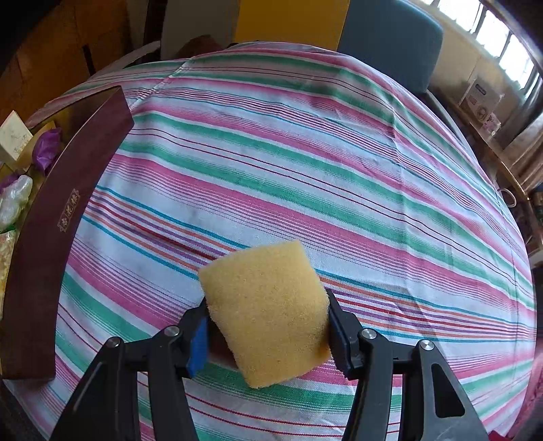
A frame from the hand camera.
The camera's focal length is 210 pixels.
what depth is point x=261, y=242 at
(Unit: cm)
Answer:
Close to 13.8 cm.
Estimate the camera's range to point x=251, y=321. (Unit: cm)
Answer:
8.7 cm from the camera.
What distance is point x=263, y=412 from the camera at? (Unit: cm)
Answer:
It's 9.0 cm away.
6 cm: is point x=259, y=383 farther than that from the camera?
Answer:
Yes.
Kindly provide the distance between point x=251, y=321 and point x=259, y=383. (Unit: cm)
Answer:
The distance is about 3.1 cm.
